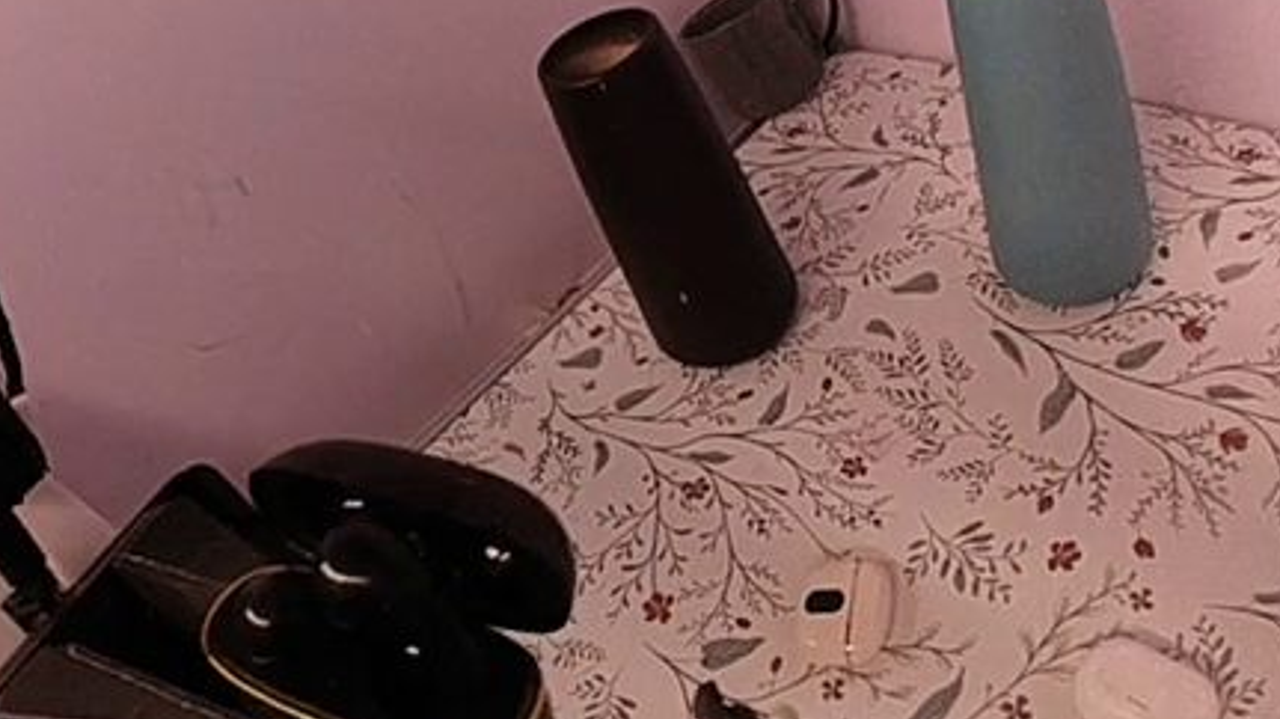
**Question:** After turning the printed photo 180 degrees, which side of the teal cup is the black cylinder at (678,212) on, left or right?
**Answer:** right

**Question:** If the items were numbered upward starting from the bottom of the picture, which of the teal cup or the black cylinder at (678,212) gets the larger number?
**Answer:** the teal cup

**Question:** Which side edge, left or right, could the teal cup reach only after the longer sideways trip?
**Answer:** left

